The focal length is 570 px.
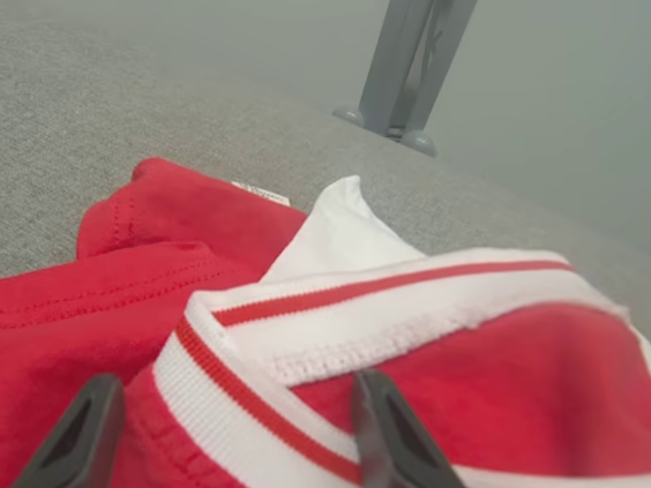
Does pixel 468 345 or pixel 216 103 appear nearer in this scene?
pixel 468 345

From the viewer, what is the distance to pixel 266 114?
0.982 ft

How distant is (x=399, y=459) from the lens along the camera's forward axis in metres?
0.080

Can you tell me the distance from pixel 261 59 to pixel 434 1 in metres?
0.180

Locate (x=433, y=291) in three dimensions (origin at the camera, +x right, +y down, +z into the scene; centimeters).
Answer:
(2.0, 0.9, 11.3)

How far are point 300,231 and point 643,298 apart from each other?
0.158m

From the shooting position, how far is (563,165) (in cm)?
56.0

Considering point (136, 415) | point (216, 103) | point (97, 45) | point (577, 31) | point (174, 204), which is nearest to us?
point (136, 415)

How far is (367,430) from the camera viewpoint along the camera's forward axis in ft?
0.294

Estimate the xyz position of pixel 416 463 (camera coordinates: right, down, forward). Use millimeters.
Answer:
(13, 31, 81)

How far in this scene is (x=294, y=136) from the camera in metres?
0.287

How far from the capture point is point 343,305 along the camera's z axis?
0.107 m

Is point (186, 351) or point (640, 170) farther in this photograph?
point (640, 170)

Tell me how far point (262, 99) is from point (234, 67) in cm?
35.9

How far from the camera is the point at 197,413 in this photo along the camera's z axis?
0.316ft

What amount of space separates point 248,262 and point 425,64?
45.2 centimetres

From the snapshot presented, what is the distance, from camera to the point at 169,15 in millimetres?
652
